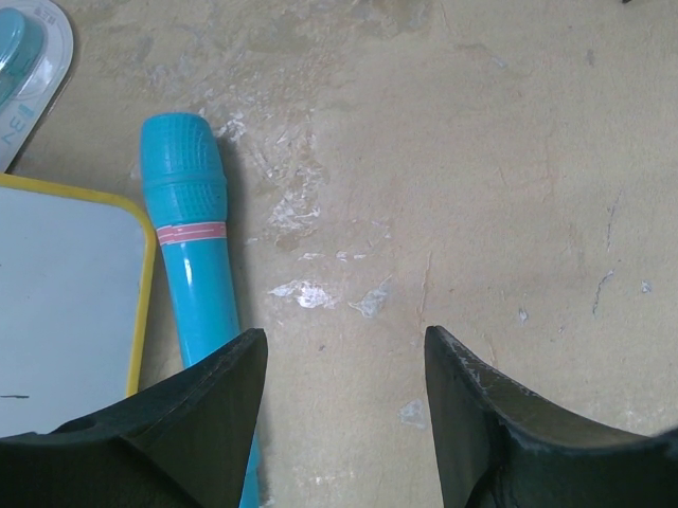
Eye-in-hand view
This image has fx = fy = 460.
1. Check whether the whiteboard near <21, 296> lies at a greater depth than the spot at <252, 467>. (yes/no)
No.
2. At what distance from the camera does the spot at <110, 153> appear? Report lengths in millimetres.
About 297 mm.
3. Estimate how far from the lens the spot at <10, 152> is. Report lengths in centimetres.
I'd say 30.4 cm.
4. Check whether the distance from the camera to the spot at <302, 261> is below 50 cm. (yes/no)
Yes.
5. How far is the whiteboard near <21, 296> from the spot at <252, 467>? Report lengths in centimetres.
Roughly 14.6 cm.
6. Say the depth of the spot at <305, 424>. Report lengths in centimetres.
About 27.2 cm from the camera.
